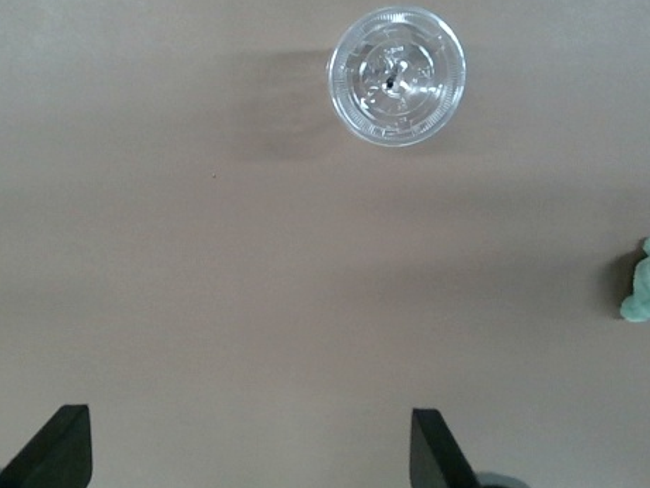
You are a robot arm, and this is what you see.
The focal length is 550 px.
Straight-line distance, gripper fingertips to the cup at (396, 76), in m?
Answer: 0.295 meters
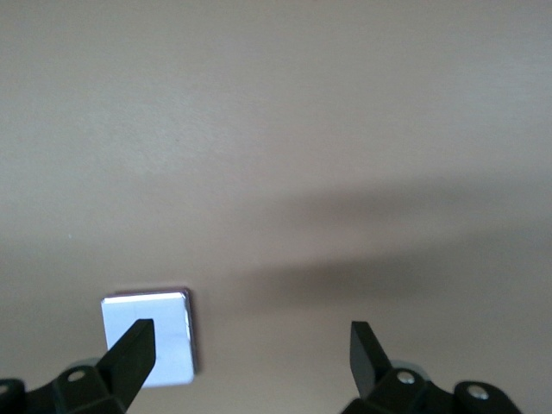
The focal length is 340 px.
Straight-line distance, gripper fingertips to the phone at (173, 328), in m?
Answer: 0.154 meters
